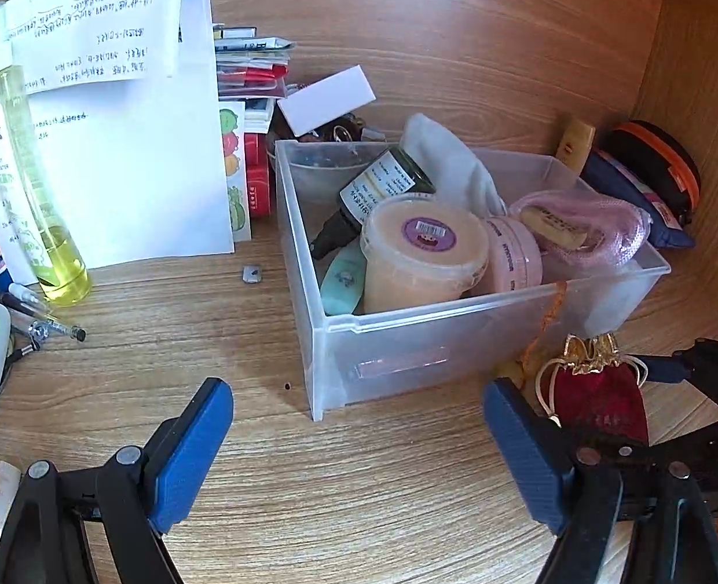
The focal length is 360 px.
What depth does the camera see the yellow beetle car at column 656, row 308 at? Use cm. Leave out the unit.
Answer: No yellow beetle car in this image
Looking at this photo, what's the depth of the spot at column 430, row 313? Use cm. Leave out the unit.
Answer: 13.2
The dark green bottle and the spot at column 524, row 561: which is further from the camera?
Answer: dark green bottle
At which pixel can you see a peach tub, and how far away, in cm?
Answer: column 420, row 254, 16.8 cm
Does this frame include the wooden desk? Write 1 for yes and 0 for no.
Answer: 1
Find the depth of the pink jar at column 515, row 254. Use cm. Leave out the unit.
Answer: 18.7
